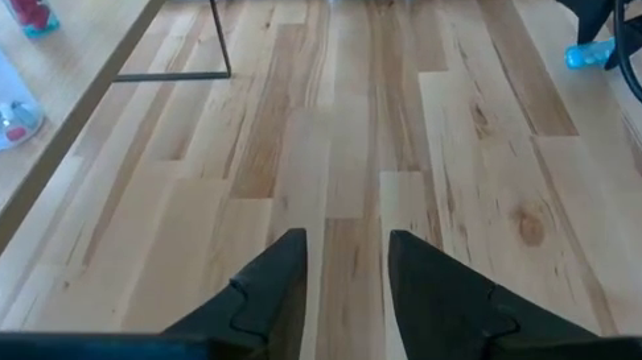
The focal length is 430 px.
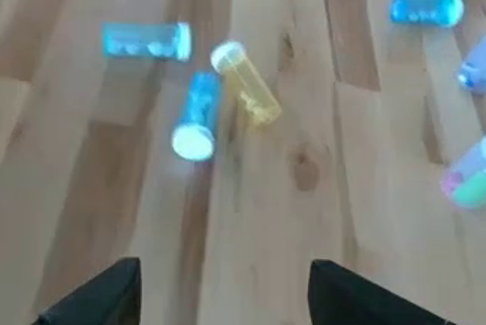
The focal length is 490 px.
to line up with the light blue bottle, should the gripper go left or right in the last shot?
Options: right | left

right

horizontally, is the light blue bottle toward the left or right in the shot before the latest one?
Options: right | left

right

